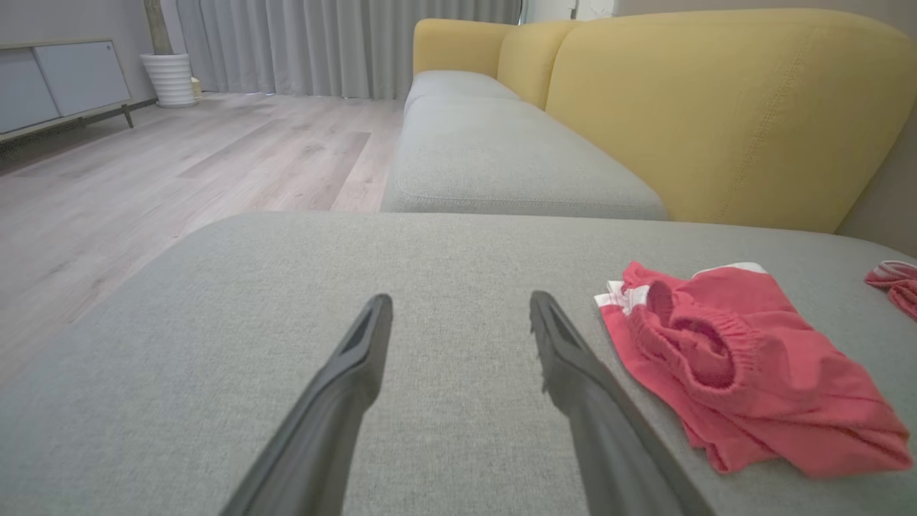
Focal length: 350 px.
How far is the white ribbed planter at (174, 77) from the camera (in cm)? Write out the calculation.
Physical size ≈ 28.5 cm
Edges: (151, 82), (191, 75)
Size in the image = √((191 - 151)² + (82 - 75)²) = 41 px
Distance = focal length · physical size / size in the image = 350 · 28.5 / 41 = 243.3 cm
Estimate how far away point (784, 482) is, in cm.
19.6
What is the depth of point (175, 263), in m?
0.352
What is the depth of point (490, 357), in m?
0.256
